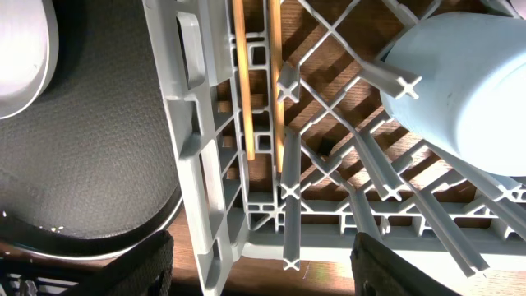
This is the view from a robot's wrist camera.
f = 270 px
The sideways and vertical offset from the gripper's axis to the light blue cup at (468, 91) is eight centimetres right and five centimetres up.
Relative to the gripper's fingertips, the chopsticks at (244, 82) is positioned one centimetre left, three centimetres up and thirteen centimetres forward.
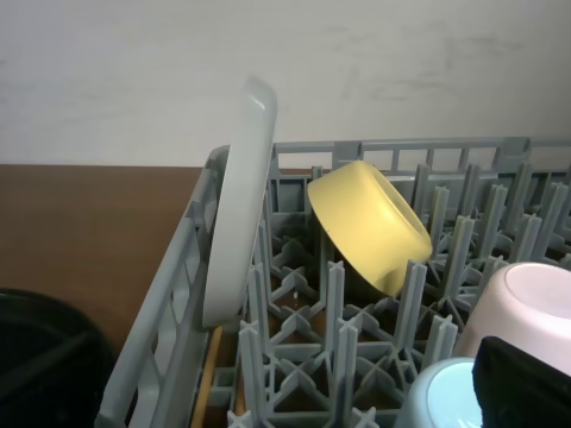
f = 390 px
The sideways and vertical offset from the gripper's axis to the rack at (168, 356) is seven centimetres left and ten centimetres down.
